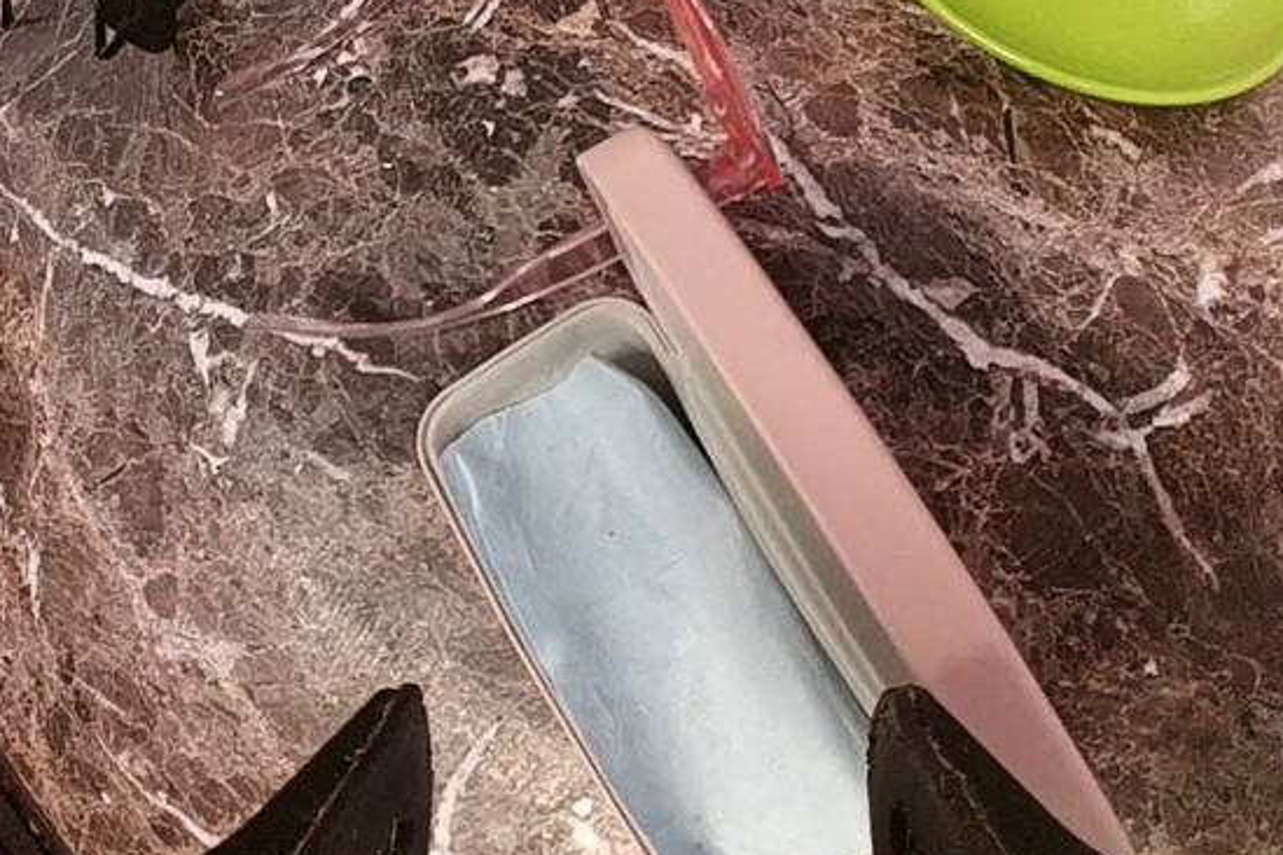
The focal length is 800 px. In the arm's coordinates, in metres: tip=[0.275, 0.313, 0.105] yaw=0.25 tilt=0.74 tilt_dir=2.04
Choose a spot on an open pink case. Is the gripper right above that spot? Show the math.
Open pink case: at (858, 466)
Spot straight below the gripper: (726, 647)
Error right in the image ≈ 0.028 m
Error up in the image ≈ 0.035 m
Image right, in the arm's axes = (cos(yaw), sin(yaw)) = (cos(0.25), sin(0.25)) = (0.969, 0.247)
Image up, in the arm's axes = (-sin(yaw), cos(yaw)) = (-0.247, 0.969)
Move = error right · image right + error up · image up = 0.028 · (0.969, 0.247) + 0.035 · (-0.247, 0.969) = (0.018, 0.041) m
Target = tip + move = (0.275, 0.313) + (0.018, 0.041) = (0.293, 0.354) m
Distance to move = √(0.018² + 0.041²) = 0.045 m
Lined up (within 0.02 m)? 0.045 ≥ 0.02, so no
